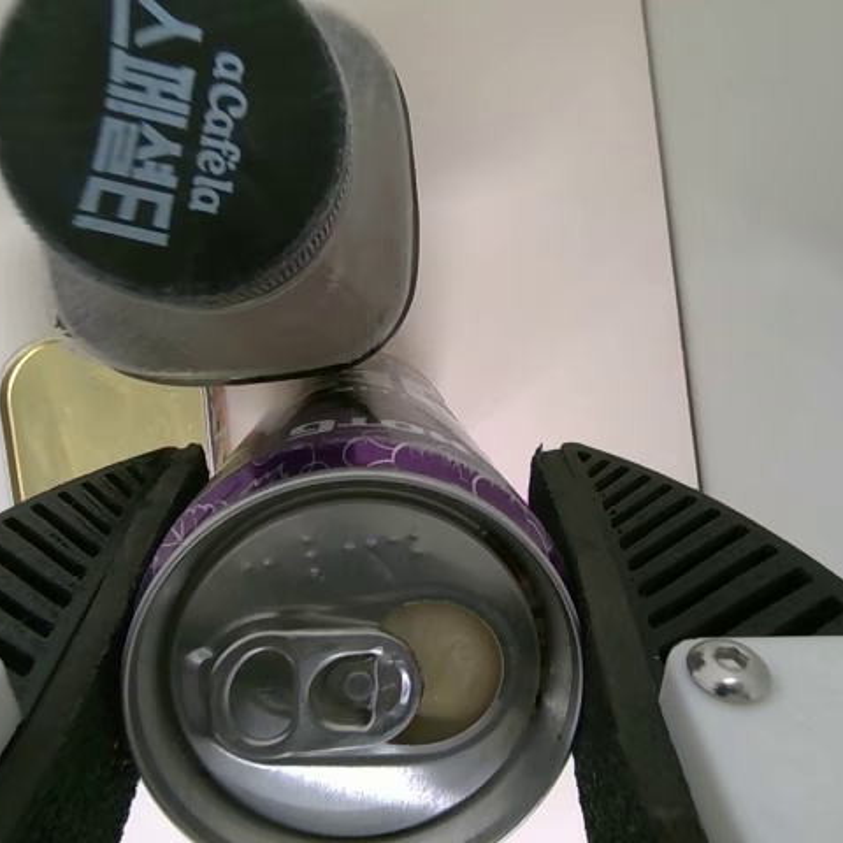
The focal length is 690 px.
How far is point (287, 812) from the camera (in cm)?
8.1
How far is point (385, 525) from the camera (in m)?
0.083
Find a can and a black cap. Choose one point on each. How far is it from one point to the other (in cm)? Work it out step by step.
Can: pixel (350, 666), depth ~ 8.0 cm
Black cap: pixel (171, 132), depth ~ 7.5 cm
Difference across the image ~ 6.3 cm
Depth difference = 8.0 - 7.5 = 0.5 cm
Total distance = sqrt(difference across the image**2 + depth difference**2) = sqrt(6.3**2 + 0.5**2) = 6.3 cm
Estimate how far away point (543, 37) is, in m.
0.238
